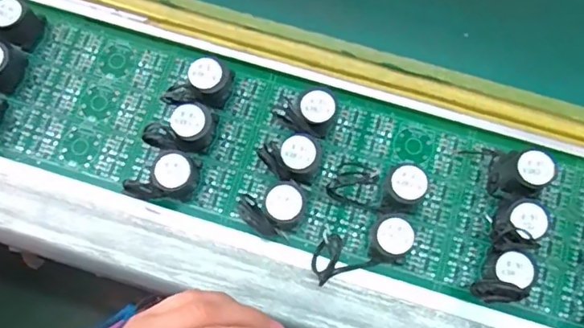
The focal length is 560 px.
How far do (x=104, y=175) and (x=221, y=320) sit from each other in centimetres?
13.3

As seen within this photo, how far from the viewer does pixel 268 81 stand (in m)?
0.367

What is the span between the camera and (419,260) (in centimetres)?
33.8

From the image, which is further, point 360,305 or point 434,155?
point 434,155

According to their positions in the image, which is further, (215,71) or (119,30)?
(119,30)

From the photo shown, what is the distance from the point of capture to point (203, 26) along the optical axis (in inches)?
14.62

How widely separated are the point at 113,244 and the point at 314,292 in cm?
12.2

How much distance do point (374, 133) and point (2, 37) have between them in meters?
0.245

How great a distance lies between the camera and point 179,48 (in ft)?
1.229

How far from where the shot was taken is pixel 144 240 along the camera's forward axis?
33.0cm

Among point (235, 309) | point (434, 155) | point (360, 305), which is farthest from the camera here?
point (434, 155)

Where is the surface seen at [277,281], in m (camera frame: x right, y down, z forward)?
(-0.008, 0.069, 0.324)

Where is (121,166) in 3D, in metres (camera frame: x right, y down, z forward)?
(-0.109, 0.001, 0.355)

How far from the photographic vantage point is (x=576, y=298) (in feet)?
1.085

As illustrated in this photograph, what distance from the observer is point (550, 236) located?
13.42 inches

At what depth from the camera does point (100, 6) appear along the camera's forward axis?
37.6cm

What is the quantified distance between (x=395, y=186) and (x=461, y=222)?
0.054 meters

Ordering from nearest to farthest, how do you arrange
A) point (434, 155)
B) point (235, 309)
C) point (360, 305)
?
point (235, 309)
point (360, 305)
point (434, 155)

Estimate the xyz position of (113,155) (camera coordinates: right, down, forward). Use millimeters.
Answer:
(-114, -5, 356)

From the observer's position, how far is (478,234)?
34.1cm

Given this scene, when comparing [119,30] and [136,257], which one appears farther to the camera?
[119,30]

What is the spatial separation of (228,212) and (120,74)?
0.393 ft

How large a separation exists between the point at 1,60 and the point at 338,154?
0.220 m
